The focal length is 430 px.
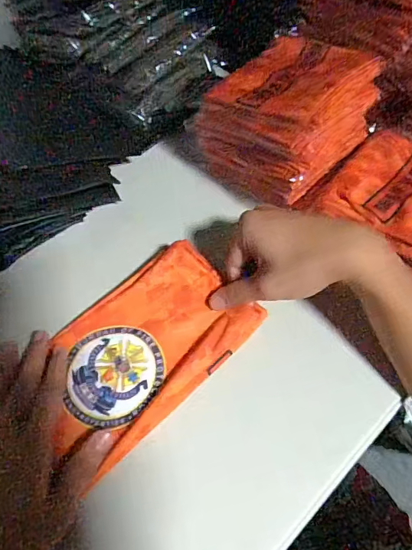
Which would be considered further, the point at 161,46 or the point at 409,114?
the point at 161,46

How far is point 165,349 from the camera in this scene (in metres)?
0.370

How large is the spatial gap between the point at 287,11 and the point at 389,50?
11.6cm

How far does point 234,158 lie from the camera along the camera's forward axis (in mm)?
427

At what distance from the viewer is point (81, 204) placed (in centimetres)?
45.4

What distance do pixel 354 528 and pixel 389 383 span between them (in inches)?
7.95

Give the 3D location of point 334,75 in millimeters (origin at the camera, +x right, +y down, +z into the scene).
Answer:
(113, -176, 375)

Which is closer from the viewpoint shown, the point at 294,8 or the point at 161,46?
the point at 294,8

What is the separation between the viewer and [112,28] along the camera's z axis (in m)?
0.477

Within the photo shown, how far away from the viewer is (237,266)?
1.230 ft

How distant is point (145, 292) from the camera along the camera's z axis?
0.386 m

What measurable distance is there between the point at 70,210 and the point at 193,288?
0.543 feet

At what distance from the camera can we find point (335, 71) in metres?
0.381

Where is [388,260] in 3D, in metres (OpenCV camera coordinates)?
(0.137, -0.011, 0.320)

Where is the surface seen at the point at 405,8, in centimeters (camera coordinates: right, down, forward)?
(17.2, -22.9, 36.6)

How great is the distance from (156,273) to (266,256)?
106 mm

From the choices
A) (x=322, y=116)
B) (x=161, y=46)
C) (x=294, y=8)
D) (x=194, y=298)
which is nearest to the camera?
(x=322, y=116)

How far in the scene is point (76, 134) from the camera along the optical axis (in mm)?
475

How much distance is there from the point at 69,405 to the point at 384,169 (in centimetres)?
35.9

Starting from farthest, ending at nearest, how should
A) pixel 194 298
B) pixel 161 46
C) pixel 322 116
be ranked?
pixel 161 46
pixel 194 298
pixel 322 116

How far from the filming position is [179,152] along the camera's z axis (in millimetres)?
498

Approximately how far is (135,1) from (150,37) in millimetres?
39

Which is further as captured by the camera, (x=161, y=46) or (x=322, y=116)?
(x=161, y=46)
